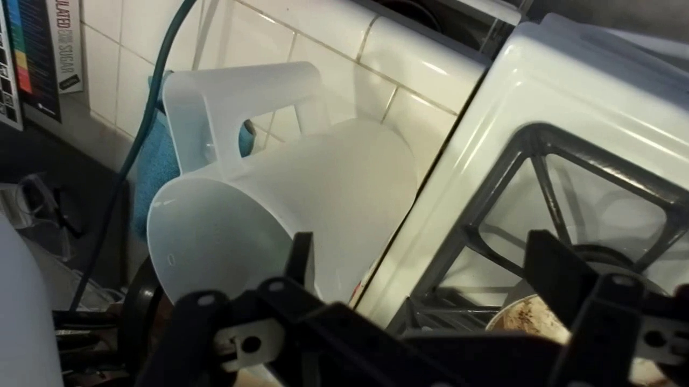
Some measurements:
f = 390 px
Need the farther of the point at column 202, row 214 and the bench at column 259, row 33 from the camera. bench at column 259, row 33
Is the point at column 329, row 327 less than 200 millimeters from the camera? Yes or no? Yes
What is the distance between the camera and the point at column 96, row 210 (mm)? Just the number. 598
